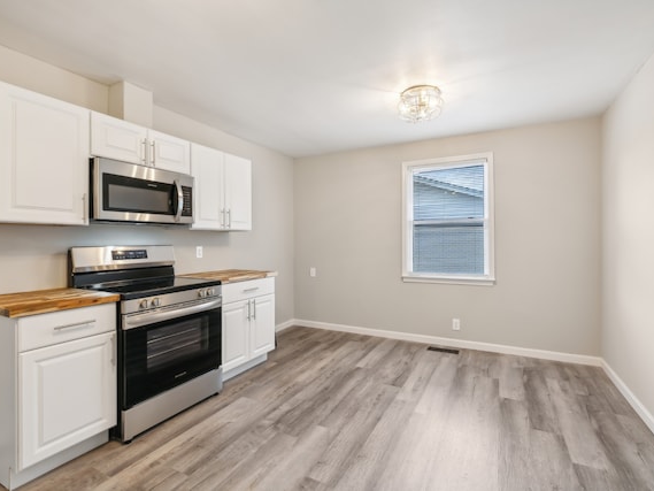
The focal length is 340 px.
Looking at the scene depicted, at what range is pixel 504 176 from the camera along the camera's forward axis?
12.3ft

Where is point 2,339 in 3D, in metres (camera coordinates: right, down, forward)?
(-1.69, 0.49, 1.83)

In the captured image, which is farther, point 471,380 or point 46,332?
point 471,380

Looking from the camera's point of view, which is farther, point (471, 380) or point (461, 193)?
point (461, 193)

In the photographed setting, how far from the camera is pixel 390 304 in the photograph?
4.42 m

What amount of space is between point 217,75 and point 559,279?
3.79 metres

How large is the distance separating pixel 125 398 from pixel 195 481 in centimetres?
72

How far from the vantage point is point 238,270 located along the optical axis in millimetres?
3807

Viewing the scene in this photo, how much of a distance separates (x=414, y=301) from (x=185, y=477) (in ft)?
10.1

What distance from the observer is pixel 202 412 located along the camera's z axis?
2.57 meters

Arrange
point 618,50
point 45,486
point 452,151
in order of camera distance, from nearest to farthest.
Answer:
point 45,486 → point 618,50 → point 452,151

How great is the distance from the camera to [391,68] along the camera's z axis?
2.45 metres

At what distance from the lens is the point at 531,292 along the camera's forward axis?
362cm

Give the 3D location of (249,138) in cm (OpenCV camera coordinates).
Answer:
(-93, -130, 415)

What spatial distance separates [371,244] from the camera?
454cm

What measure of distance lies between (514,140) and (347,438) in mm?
3440

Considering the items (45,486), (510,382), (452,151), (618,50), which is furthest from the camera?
(452,151)

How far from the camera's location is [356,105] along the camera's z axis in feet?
10.2

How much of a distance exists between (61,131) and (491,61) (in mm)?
2870

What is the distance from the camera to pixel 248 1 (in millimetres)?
1801

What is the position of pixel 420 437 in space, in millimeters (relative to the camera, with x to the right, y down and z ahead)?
(616, 1264, 2209)

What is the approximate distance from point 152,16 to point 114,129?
88 cm
